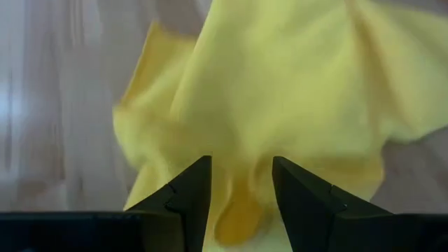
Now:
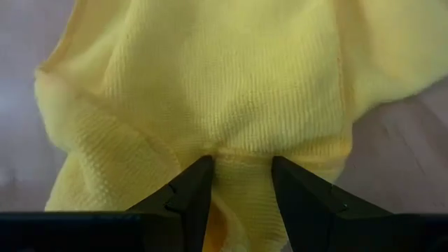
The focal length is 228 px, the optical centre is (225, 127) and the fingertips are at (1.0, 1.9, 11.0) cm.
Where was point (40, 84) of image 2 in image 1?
[117, 116]
